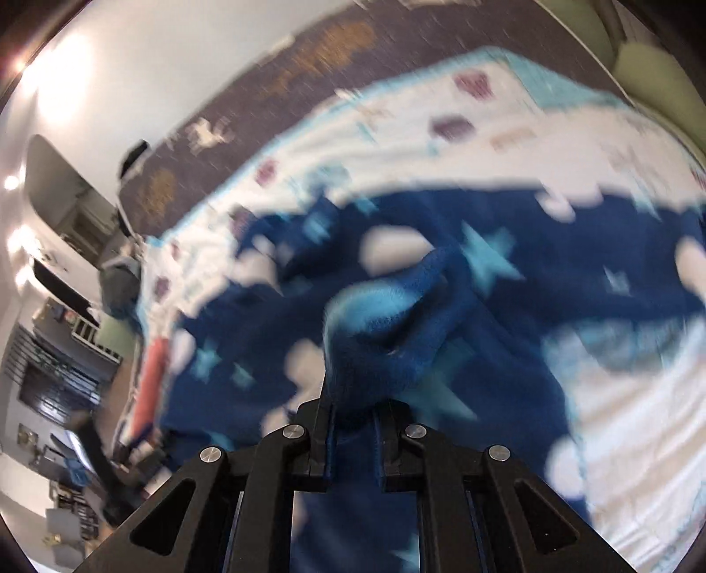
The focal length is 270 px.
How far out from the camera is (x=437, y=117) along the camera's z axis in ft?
1.432

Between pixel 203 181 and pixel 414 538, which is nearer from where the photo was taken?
pixel 414 538

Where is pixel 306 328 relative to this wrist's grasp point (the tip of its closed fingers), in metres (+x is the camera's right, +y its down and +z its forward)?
(-0.042, -0.020, 0.101)

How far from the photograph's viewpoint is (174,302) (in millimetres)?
718

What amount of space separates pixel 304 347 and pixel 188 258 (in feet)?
2.534

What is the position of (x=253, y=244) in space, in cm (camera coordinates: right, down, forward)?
(-13.0, -8.3, 32.8)

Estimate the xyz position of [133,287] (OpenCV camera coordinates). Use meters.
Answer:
(-0.894, -0.089, 0.836)

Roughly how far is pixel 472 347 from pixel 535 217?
12.1 cm

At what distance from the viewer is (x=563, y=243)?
13.9cm

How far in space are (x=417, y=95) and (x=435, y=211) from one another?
18.12 inches

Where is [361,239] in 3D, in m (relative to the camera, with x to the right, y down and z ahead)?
(0.006, -0.061, 0.234)

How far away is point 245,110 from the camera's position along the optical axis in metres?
0.688

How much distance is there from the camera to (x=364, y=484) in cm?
13.1

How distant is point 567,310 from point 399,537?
155 mm

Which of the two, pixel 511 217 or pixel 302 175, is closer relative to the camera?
pixel 511 217

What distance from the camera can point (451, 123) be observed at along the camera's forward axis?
425 millimetres

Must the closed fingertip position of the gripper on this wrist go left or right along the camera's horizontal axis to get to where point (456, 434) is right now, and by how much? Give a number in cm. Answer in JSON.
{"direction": "right", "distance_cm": 4.7}

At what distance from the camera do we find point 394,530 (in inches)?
4.23

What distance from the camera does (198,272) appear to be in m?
0.676

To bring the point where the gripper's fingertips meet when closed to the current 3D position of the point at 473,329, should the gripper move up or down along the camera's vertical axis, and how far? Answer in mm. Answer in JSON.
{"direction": "up", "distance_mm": 26}

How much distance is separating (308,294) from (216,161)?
840 millimetres

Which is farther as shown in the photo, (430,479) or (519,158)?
(519,158)

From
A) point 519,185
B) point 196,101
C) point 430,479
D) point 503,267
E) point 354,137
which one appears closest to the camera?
point 430,479

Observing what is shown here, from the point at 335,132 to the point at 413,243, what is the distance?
18.65 inches

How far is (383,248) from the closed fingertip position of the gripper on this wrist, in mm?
122

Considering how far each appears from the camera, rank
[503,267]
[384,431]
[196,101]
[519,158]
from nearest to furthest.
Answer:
[384,431] < [503,267] < [519,158] < [196,101]

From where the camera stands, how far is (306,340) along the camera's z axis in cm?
22.5
